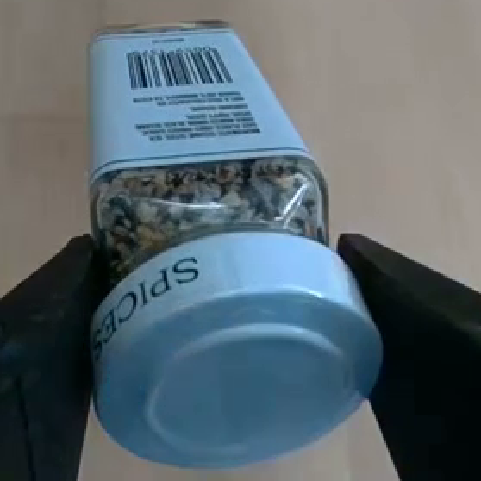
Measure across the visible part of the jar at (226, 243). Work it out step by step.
True size ~ 3.8 cm
Opposite edges: (99, 245), (328, 242)
Apparent size = sqrt((328 - 99)**2 + (245 - 242)**2) = 229 px
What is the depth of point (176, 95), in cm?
11.8
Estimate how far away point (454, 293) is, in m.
0.082
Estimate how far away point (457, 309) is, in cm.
7.6
